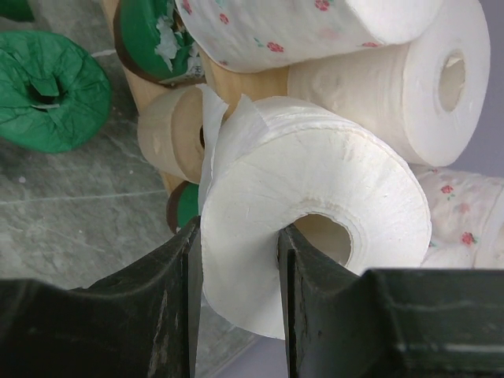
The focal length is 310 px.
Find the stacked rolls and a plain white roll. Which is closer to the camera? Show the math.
Stacked rolls: pixel (409, 87), depth ≈ 16.9 cm
Plain white roll: pixel (339, 180), depth ≈ 12.4 cm
Depths: 12.4 < 16.9
Closer to the camera: plain white roll
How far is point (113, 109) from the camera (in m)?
0.429
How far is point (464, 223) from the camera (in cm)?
25.6
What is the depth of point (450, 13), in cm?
17.8
